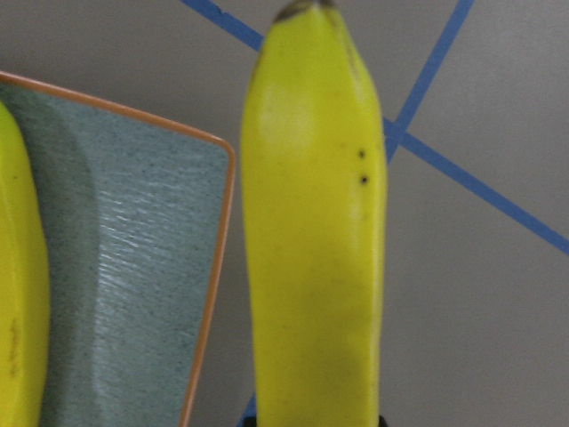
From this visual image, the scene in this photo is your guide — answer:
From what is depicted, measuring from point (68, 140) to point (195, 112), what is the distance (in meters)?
0.082

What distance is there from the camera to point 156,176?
0.191 meters

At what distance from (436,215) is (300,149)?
0.227 metres

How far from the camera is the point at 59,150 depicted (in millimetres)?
186

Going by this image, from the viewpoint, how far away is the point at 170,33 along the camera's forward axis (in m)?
0.241

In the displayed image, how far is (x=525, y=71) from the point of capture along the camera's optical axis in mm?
299

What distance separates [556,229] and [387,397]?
18.2 centimetres

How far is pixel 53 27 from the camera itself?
227 millimetres

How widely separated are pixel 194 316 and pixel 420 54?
22.3 cm

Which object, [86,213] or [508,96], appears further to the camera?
[508,96]

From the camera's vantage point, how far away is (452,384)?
305 mm

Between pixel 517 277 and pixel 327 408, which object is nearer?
pixel 327 408

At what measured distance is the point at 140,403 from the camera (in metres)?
0.204

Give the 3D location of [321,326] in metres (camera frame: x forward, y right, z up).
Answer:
(0.105, 0.009, -0.028)

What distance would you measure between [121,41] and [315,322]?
20.9 centimetres

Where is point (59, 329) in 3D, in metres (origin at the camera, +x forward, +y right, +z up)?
(0.207, -0.113, -0.057)

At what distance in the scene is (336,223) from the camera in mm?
96

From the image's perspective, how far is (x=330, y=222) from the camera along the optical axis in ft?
0.313

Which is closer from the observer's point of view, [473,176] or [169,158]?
[169,158]

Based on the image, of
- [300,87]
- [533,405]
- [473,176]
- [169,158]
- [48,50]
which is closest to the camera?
[300,87]

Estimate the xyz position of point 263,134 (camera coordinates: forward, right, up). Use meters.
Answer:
(0.093, -0.005, 0.018)

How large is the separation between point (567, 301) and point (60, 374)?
14.01 inches

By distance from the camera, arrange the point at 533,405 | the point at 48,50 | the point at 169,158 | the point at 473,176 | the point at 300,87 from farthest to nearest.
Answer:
the point at 533,405, the point at 473,176, the point at 48,50, the point at 169,158, the point at 300,87
